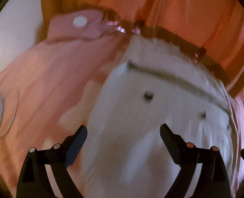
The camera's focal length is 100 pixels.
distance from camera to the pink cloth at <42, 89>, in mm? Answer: around 177 millimeters
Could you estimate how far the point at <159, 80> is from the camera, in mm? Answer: around 245 millimeters
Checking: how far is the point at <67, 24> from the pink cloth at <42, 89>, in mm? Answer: around 258 millimeters
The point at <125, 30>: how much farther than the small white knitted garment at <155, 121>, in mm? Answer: around 193 millimeters
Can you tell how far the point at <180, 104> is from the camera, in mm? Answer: around 213 millimeters
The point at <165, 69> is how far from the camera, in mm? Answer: around 276 millimeters
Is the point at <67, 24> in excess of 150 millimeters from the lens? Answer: yep
